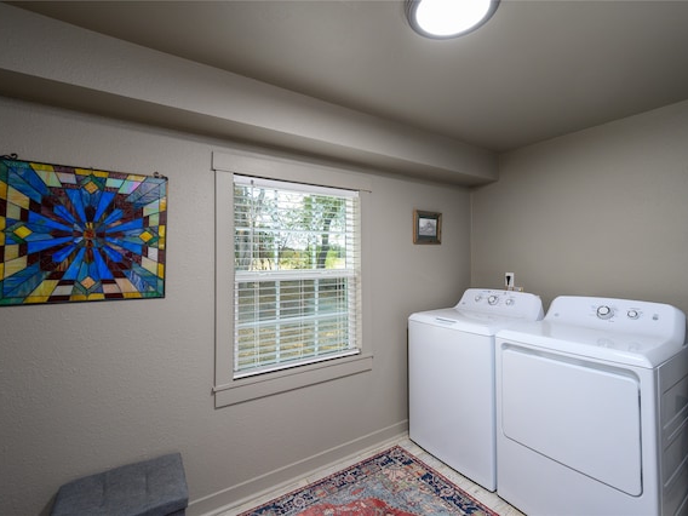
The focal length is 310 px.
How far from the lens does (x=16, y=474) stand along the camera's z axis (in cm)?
142

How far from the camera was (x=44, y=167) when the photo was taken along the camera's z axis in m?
1.46

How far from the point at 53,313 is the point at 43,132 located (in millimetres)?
822

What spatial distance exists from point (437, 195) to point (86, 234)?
254 centimetres

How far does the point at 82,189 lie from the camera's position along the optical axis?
60.1 inches

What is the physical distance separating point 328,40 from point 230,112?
0.62 m

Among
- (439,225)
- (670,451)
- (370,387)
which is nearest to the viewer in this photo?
(670,451)

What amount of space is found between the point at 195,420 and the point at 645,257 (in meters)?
2.98

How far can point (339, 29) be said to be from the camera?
1348mm

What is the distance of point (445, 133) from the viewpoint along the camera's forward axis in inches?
96.7

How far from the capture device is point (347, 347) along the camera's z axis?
7.80 ft

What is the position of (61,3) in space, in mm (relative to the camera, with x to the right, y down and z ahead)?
(-1061, -960, 1214)

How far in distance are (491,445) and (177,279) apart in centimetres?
210

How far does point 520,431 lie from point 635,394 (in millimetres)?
639

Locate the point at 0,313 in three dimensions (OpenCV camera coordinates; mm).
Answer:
(-1470, 236, 1393)

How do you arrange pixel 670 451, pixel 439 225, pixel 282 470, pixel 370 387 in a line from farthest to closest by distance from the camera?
pixel 439 225 > pixel 370 387 > pixel 282 470 > pixel 670 451

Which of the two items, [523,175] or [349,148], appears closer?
[349,148]

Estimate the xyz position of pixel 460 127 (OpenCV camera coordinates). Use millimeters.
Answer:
(880, -977, 2333)

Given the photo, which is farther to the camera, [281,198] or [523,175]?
[523,175]

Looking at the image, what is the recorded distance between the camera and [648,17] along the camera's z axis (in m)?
1.23

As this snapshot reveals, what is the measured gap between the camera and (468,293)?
2.73 meters

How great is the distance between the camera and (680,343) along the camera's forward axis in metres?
1.58

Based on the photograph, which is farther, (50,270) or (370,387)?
(370,387)
